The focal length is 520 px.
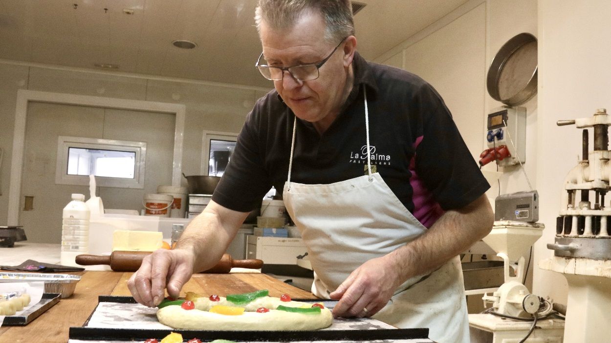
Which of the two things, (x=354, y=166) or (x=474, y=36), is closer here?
(x=354, y=166)

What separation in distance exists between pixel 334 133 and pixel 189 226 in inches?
19.5

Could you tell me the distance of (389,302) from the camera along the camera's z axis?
4.35 feet

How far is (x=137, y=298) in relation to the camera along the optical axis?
1.09m

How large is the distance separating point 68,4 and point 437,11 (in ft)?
9.59

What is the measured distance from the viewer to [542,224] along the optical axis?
2.43 meters

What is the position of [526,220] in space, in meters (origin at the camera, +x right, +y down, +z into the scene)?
(1.04, 0.23, 2.42)

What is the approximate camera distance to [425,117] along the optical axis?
1.31 metres

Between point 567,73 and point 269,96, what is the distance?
5.64 ft

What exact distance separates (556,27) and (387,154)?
5.91 ft

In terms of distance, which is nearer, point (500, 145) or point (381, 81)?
point (381, 81)

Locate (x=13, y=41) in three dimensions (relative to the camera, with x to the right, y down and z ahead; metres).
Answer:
(-2.83, -1.27, 5.00)

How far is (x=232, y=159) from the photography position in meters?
1.59

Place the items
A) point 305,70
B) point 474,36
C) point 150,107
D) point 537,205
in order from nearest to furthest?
point 305,70
point 537,205
point 474,36
point 150,107

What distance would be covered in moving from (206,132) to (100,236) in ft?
12.4

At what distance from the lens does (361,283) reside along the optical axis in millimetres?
1092

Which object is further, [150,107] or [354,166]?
[150,107]

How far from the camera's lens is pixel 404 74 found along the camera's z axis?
4.54 feet

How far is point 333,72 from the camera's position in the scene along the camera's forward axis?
1266 millimetres

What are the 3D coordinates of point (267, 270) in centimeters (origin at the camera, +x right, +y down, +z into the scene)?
(-38, 97, 504)

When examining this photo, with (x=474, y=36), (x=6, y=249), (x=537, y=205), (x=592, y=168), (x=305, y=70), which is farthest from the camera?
(x=474, y=36)

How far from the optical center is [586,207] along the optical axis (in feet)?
6.29

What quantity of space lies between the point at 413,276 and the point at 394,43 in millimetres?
3934
